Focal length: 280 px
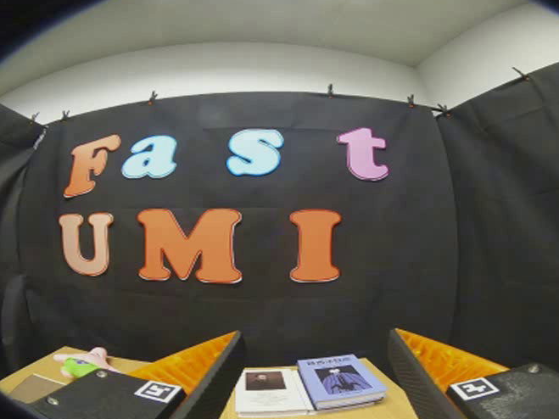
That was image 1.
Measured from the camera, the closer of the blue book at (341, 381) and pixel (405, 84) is the blue book at (341, 381).
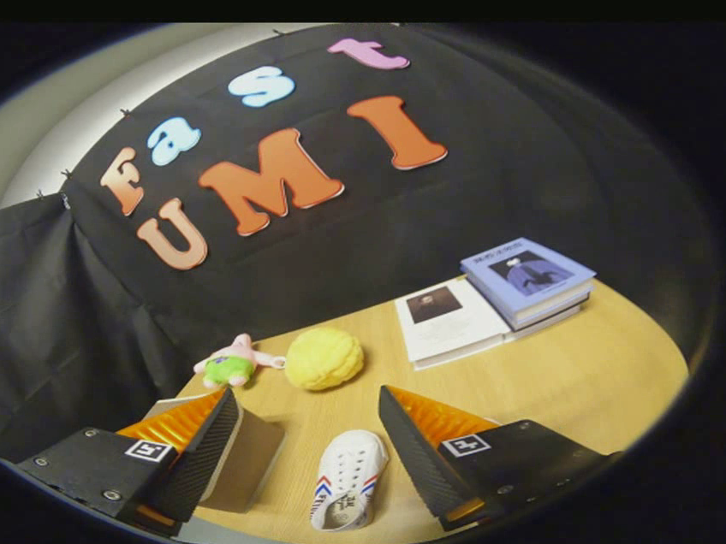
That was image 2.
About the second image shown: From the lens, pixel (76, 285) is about 0.652m away.
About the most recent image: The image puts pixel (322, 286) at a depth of 0.858m.
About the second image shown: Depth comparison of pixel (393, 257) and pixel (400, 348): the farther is pixel (393, 257).
